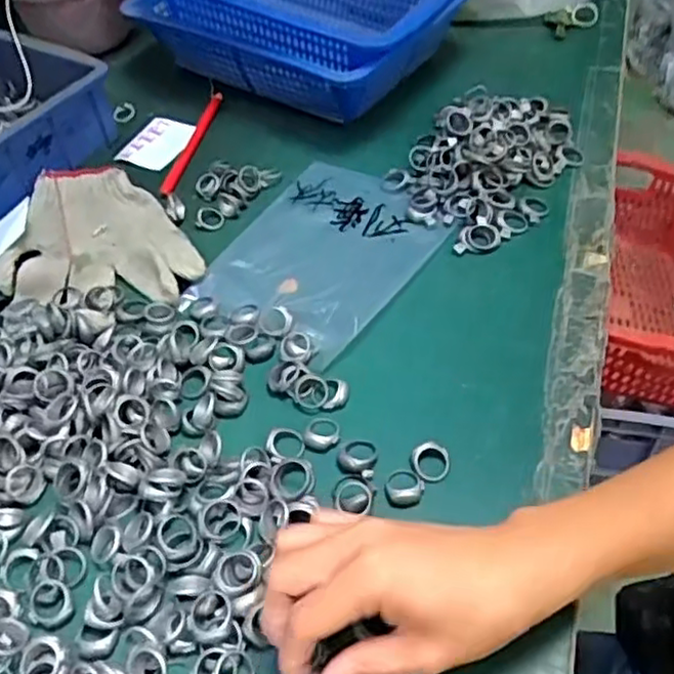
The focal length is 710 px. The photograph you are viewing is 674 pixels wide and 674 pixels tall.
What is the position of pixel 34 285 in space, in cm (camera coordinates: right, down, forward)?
(-22.8, -3.9, 53.2)

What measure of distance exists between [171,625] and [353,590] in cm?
12.4

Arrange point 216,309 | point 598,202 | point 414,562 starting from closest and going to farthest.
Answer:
point 414,562 → point 216,309 → point 598,202

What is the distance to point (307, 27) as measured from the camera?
23.46 inches

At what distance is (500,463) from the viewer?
407 mm

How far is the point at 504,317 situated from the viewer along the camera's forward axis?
0.487 meters

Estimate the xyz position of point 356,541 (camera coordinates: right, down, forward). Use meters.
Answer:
(0.009, 0.089, 0.307)

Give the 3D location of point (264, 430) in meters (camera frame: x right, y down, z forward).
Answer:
(-0.045, 0.059, 0.446)

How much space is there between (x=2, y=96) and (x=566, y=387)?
63.1cm

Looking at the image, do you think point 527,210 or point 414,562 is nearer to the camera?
point 414,562

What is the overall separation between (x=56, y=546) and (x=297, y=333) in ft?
0.639

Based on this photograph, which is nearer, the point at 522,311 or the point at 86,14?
the point at 522,311

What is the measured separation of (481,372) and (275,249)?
7.59 inches

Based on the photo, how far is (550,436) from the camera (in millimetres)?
422

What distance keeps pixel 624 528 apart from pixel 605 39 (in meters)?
0.594

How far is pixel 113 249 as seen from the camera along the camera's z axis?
0.563m

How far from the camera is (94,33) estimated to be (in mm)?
771

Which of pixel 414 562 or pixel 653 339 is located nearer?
pixel 414 562

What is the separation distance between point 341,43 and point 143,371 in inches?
12.77

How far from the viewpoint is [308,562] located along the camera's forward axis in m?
0.313

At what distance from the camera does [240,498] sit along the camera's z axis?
1.316 ft

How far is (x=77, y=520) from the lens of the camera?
0.399 m

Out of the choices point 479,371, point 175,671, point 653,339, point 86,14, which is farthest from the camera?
point 653,339
